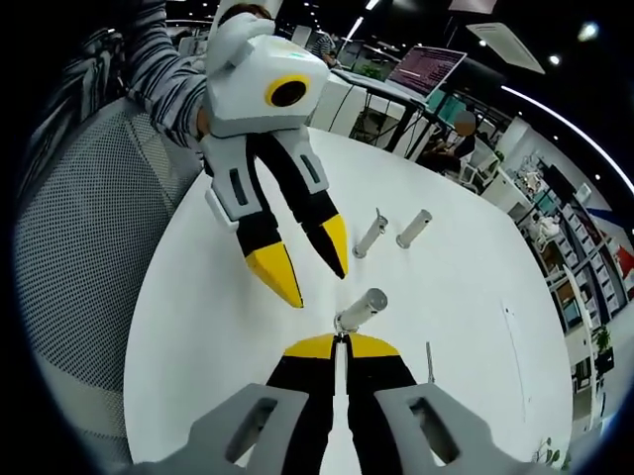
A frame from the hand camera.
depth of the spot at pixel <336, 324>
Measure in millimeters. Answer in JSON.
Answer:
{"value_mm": 193}
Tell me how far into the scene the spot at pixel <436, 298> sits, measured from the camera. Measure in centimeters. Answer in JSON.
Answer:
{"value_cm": 26.0}
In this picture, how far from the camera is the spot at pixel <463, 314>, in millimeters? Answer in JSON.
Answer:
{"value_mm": 257}
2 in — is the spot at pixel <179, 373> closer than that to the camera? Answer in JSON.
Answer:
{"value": false}
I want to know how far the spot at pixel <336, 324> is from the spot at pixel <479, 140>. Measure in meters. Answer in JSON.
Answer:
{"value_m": 3.059}
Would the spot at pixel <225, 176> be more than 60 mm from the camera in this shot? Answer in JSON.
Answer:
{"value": true}
